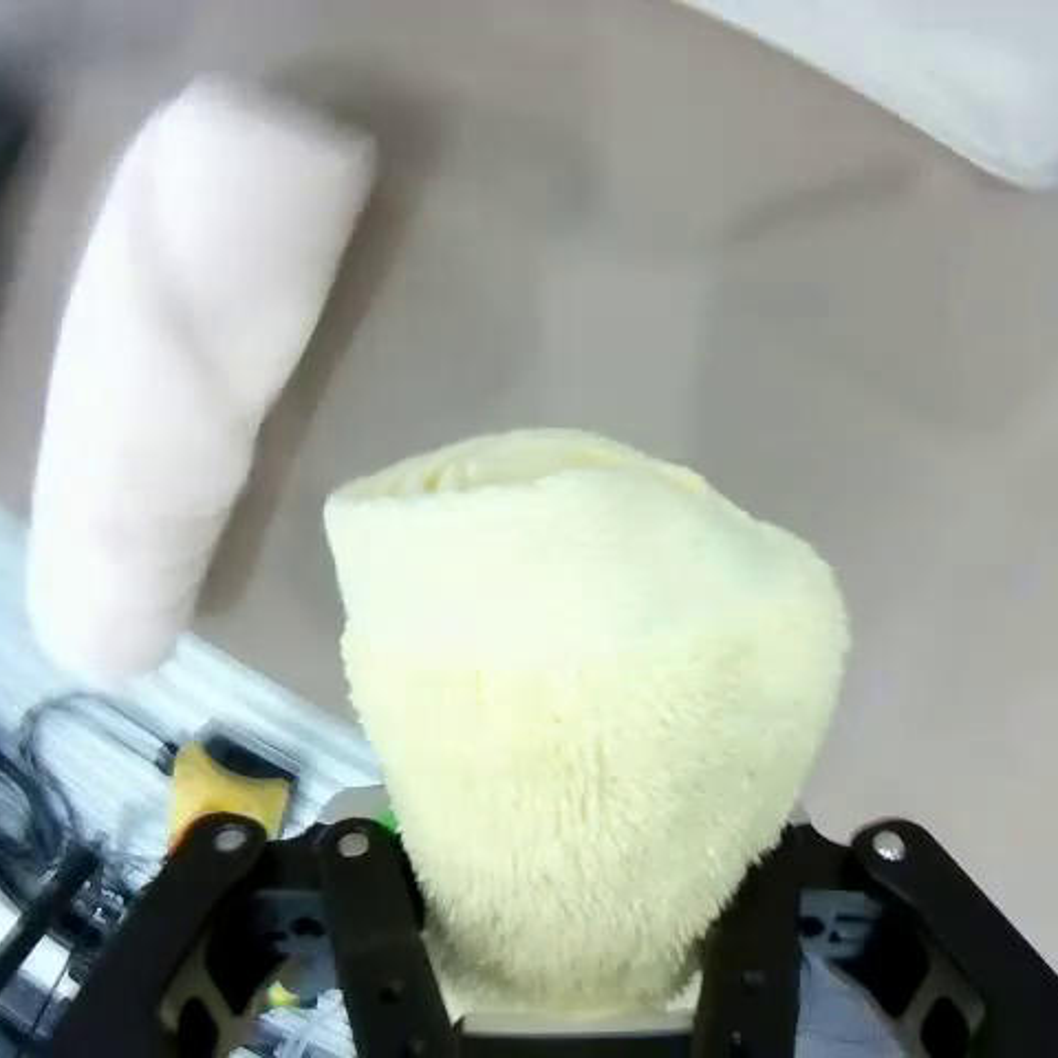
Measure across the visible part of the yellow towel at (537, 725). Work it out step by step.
Physical span ≈ 6.1 cm
Edge pixels: (374, 747), (839, 685)
Span in the image = √((839 − 374)² + (747 − 685)²) = 469 px
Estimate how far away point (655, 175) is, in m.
0.24
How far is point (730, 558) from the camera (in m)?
0.09
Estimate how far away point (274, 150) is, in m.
0.19
